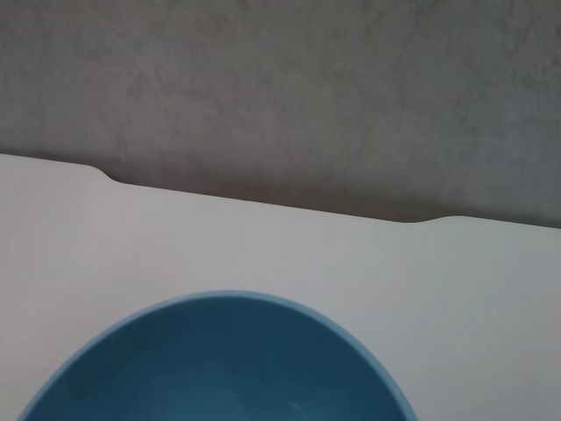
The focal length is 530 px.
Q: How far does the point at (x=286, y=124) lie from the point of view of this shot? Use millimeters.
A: 516
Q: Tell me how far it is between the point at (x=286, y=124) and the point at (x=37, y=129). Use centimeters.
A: 29.6
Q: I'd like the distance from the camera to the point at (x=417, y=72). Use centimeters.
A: 45.3
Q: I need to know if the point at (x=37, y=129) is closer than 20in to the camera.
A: no
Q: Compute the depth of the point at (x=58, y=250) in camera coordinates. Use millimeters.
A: 498
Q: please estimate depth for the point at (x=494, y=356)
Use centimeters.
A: 39.0
